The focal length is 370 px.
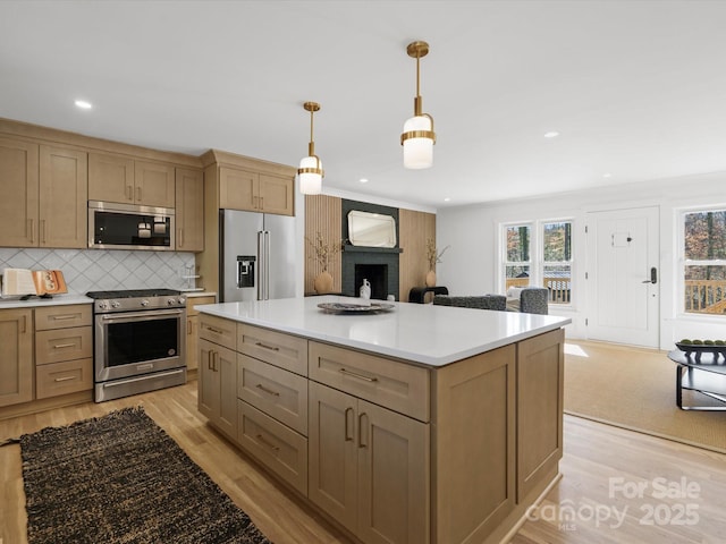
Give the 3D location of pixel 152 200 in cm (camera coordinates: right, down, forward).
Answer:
(-215, -74, 377)

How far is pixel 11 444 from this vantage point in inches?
95.7

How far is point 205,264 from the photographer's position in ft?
13.4

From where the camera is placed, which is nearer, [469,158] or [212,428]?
[212,428]

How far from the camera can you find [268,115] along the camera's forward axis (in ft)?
9.61

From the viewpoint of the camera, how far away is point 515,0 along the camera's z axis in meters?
1.66

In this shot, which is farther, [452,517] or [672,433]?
[672,433]

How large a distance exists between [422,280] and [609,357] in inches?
140

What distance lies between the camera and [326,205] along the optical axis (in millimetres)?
5723

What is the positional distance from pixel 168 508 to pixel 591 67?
3341 mm

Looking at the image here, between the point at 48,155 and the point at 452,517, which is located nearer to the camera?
the point at 452,517

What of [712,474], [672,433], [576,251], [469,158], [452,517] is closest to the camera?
[452,517]

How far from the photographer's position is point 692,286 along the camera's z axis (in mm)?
5059

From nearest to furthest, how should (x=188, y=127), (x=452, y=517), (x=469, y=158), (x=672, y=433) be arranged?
(x=452, y=517) < (x=672, y=433) < (x=188, y=127) < (x=469, y=158)

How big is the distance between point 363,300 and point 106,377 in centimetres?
239

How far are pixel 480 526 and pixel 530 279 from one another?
590cm

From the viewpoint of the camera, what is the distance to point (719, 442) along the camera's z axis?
2.42 meters

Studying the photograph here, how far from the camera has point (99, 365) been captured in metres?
3.17

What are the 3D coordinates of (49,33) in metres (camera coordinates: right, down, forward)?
(-1.63, -1.24, 1.91)

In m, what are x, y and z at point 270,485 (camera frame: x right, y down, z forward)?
(-0.49, 1.13, 1.94)

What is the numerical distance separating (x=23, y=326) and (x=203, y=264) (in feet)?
5.29

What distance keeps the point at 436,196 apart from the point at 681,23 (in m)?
4.60

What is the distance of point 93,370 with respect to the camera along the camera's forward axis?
3.19m
